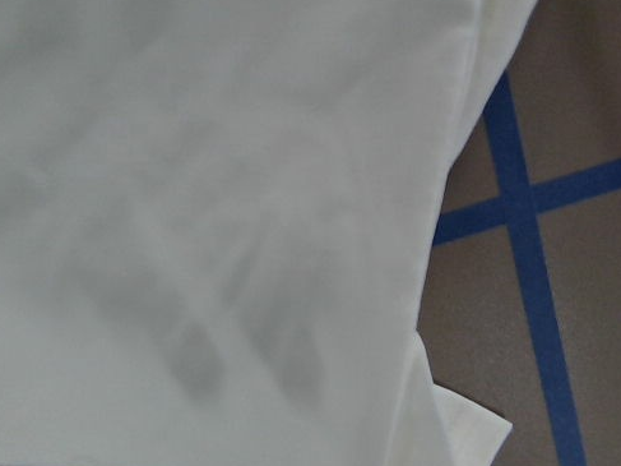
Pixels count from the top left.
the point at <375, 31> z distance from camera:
17.2 cm.
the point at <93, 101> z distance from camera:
17.8 cm.
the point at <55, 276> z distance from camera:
19.0 cm.
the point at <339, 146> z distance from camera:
18.0 cm.
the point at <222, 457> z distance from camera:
19.9 cm.
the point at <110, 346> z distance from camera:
19.3 cm.
